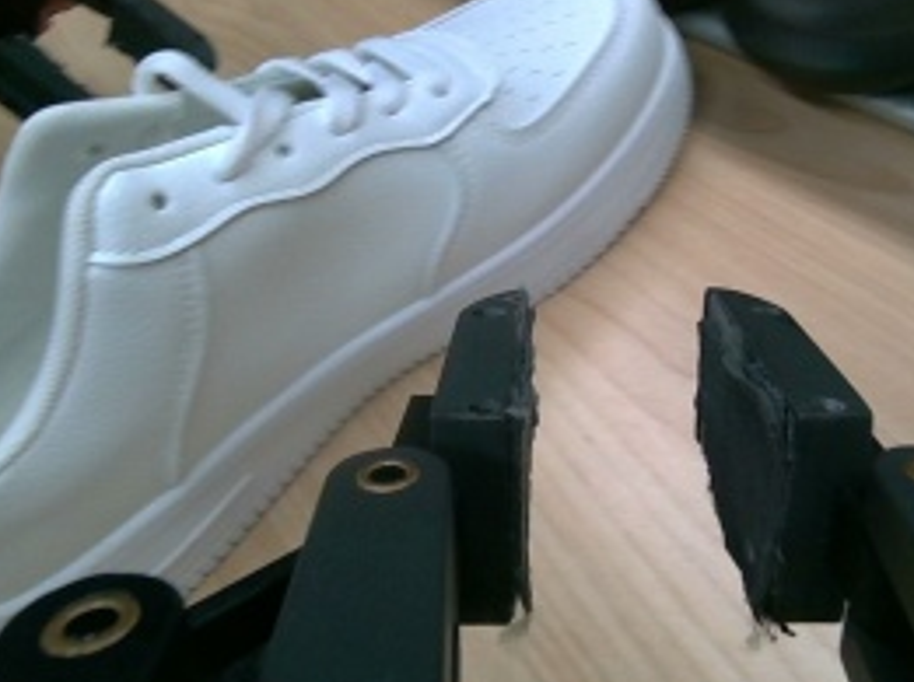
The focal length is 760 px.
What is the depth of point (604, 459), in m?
0.209
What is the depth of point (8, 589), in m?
0.177
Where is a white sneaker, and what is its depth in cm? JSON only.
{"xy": [250, 232], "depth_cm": 17.4}
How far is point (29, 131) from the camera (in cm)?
18.1
